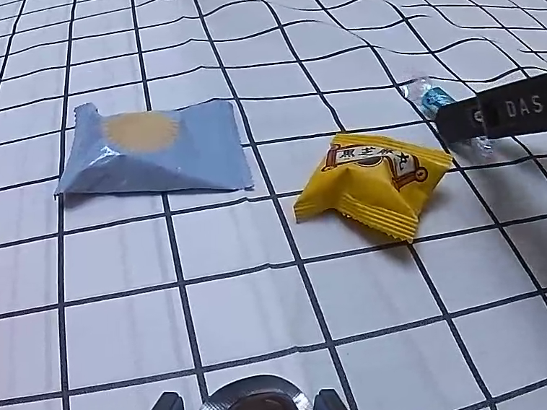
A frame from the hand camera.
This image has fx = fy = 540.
est. length of the blue packet at (187, 148) (centimeters): 8
further back: the yellow packet at (380, 180) or the blue packet at (187, 148): blue packet
